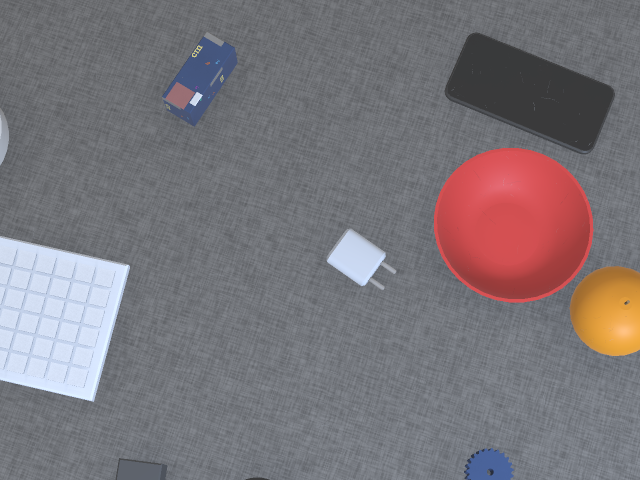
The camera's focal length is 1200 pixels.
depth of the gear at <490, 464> 107 cm
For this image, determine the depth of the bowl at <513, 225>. 114 cm
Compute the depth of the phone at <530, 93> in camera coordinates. 116 cm
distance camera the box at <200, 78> 113 cm
